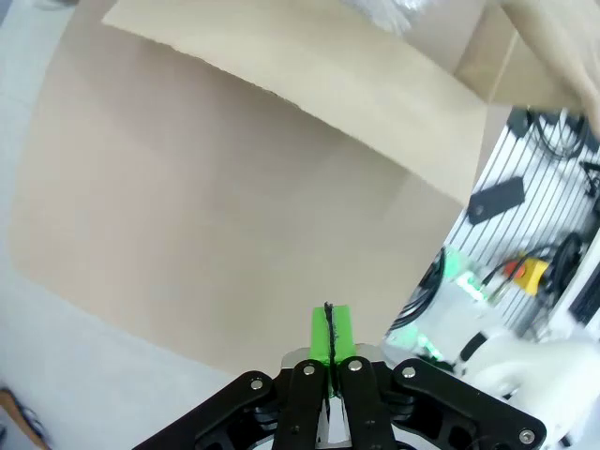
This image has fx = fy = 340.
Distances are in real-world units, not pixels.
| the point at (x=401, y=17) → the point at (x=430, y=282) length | 467 mm |
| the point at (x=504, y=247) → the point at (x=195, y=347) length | 647 mm |
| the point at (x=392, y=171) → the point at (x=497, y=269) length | 378 mm |
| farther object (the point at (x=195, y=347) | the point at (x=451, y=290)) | the point at (x=451, y=290) |
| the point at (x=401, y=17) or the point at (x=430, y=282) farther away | the point at (x=430, y=282) |
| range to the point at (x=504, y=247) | 652 mm |
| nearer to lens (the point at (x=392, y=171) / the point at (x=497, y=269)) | the point at (x=392, y=171) |
